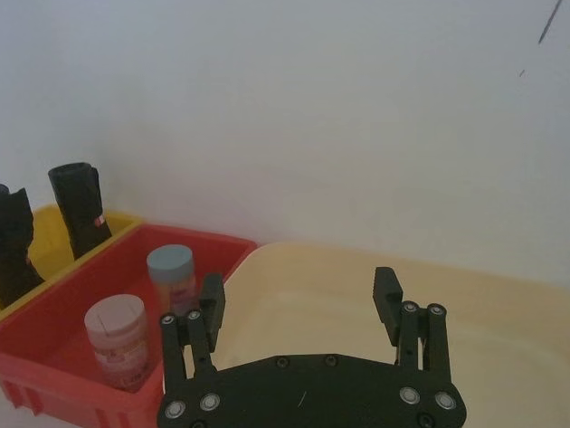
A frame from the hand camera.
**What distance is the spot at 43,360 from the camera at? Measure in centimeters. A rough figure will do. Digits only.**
36

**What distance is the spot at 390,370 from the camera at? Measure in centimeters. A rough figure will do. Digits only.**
11

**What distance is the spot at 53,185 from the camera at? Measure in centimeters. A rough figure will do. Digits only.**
41

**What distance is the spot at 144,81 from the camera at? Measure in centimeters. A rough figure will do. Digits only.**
43

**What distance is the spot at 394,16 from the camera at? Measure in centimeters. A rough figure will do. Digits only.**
31

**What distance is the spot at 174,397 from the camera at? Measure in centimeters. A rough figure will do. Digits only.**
11

